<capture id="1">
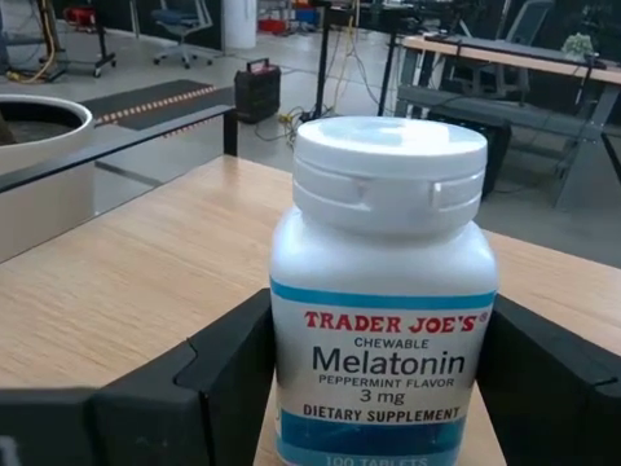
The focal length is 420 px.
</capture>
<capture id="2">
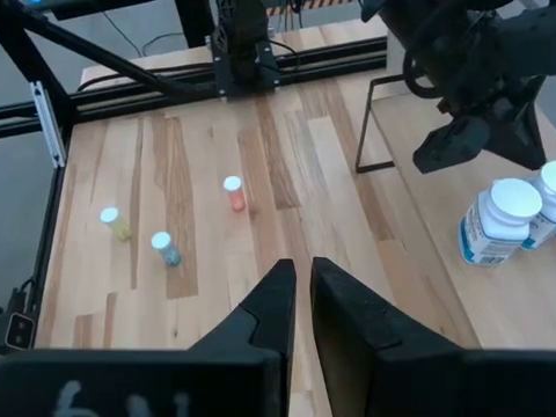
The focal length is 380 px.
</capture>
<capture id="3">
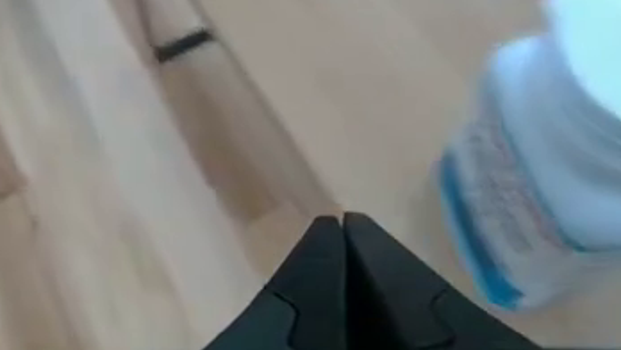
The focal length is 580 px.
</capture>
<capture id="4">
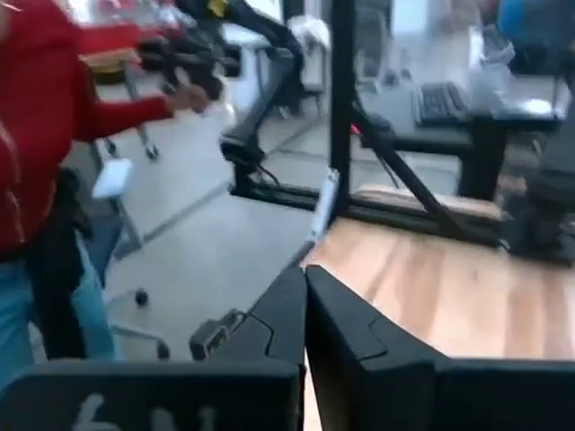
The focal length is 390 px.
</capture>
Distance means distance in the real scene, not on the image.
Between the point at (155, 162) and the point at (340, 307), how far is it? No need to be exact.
Around 13 ft.
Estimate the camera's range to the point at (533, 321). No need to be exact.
Around 2 ft.
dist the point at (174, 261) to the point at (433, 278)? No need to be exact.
Around 6 ft.
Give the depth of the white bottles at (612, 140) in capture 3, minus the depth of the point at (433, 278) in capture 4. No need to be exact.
-2 ft.
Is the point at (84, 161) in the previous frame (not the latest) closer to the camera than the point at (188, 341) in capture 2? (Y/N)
Y.
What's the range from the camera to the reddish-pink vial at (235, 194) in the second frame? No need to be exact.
Around 2 ft.
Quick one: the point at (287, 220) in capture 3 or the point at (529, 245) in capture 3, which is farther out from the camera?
The point at (287, 220) in capture 3.
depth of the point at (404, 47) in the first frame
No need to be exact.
Around 9 ft.
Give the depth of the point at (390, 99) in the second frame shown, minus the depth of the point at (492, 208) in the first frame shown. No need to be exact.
-6 ft.
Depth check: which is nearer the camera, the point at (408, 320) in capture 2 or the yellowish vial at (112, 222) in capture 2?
The point at (408, 320) in capture 2.
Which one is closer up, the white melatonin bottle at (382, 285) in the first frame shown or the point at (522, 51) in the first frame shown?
The white melatonin bottle at (382, 285) in the first frame shown.
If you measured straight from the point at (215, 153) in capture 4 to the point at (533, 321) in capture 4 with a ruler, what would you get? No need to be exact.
Around 12 ft.
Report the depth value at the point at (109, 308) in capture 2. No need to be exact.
Around 2 ft.
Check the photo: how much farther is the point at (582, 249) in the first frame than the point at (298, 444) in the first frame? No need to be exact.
Around 7 ft.
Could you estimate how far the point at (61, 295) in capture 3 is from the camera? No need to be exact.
Around 1 ft.
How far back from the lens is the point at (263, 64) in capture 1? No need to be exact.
Around 7 ft.
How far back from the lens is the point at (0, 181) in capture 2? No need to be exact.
Around 6 ft.
